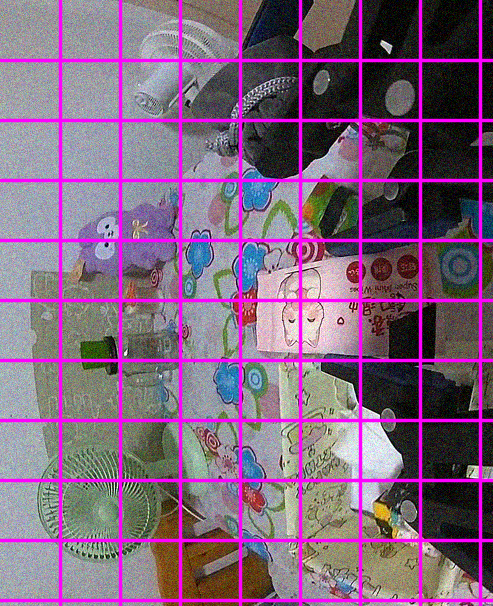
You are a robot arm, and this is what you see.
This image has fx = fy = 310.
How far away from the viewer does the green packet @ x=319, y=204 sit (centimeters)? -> 29 cm
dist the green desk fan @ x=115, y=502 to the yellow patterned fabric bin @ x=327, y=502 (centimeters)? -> 33 cm
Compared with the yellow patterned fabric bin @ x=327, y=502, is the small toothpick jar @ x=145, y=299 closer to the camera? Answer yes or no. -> no
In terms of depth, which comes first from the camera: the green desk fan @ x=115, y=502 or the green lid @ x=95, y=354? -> the green desk fan
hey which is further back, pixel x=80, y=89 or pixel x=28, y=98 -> pixel x=80, y=89
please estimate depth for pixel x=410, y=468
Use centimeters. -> 7 cm
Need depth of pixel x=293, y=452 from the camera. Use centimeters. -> 23 cm
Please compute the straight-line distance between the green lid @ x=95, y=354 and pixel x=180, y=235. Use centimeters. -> 27 cm
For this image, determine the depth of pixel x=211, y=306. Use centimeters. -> 50 cm
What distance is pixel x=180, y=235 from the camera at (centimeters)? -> 58 cm
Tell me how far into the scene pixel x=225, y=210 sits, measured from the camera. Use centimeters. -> 46 cm
